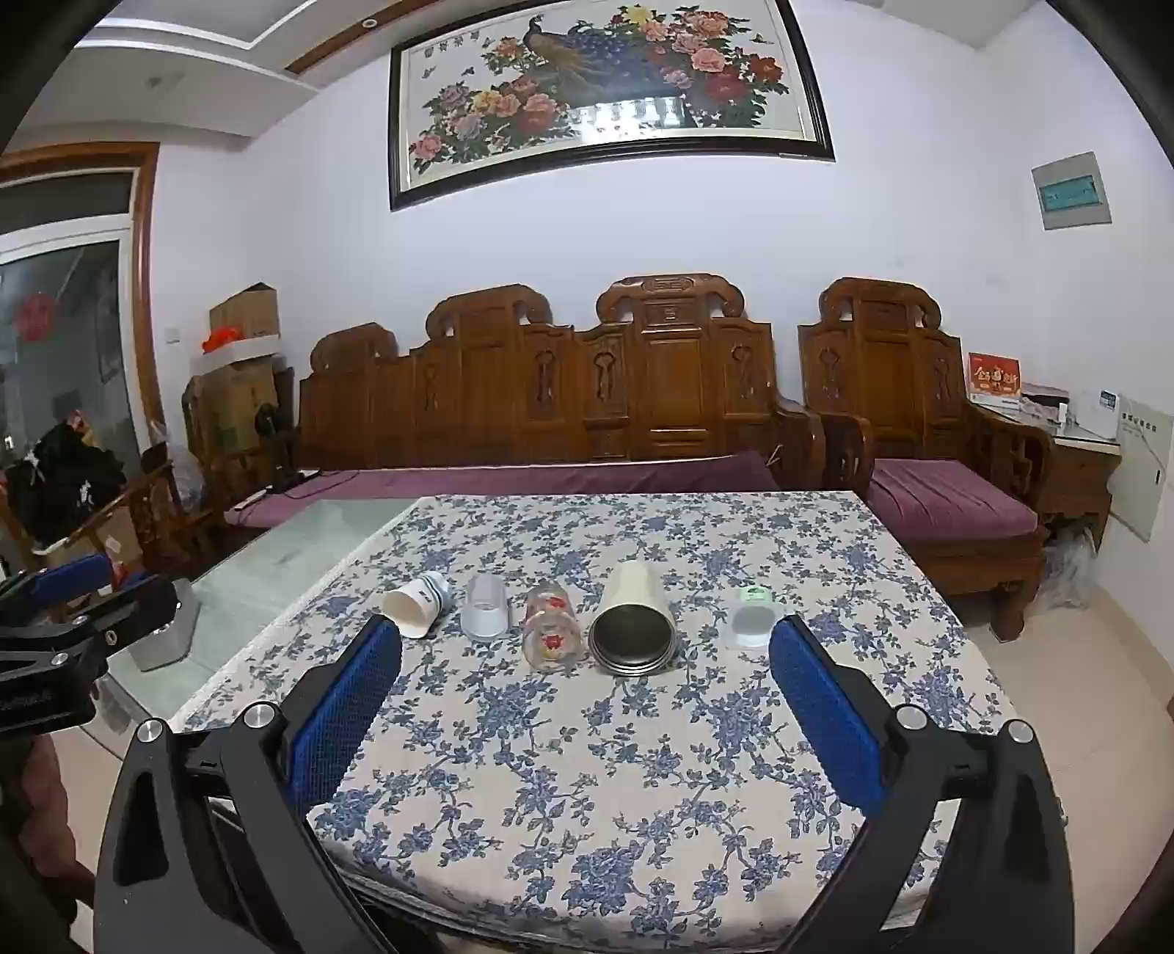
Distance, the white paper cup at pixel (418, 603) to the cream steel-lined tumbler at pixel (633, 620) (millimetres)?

Best guess: 267 mm.

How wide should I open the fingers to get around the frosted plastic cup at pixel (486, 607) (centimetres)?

5.9 cm, roughly.

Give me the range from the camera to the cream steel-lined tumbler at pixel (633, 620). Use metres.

Depth: 0.485 m.

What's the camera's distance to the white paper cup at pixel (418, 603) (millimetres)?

Around 531 mm.

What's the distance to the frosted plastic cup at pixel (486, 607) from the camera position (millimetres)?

Looks like 541 mm.

